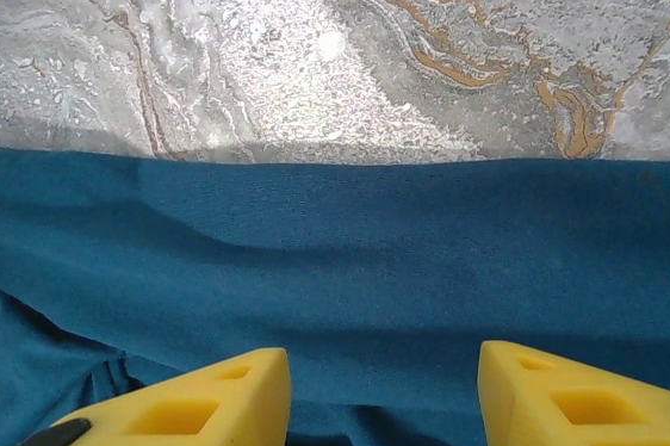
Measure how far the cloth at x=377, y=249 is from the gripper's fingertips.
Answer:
roughly 3 inches
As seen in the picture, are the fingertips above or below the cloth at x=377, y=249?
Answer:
below
